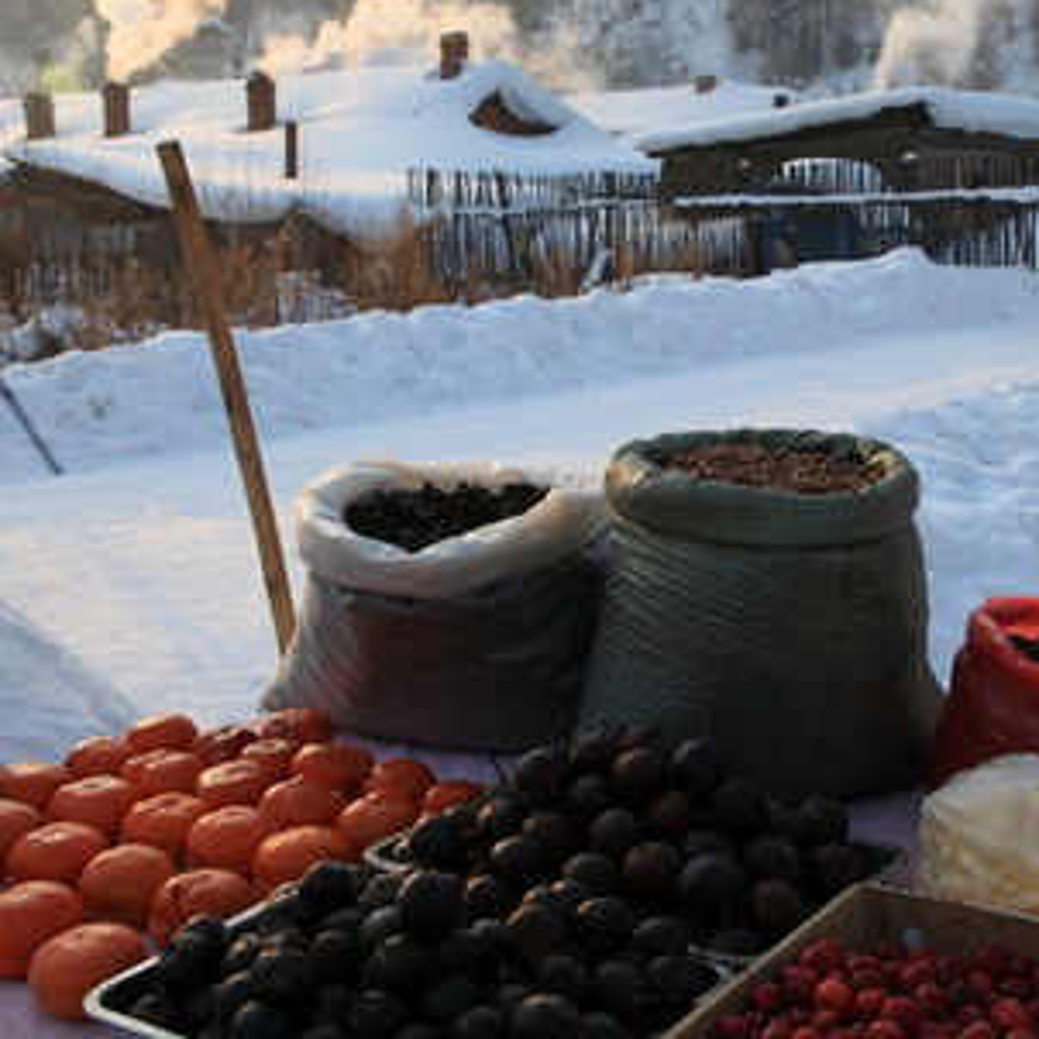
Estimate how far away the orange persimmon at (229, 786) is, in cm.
257.2
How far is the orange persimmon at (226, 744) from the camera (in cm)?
279.5
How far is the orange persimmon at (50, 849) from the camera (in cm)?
231.1
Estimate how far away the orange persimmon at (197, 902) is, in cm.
217.8
